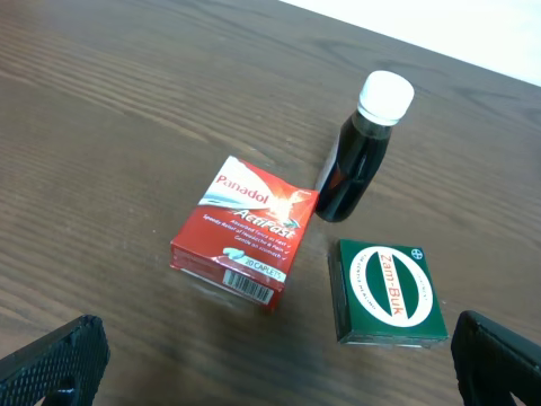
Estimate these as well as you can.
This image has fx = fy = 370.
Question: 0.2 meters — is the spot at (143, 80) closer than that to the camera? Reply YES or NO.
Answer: NO.

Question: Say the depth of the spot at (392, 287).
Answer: Around 0.231 meters.

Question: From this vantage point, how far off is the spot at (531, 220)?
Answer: Around 0.343 meters.

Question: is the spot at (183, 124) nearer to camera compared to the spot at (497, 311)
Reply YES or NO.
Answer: NO.

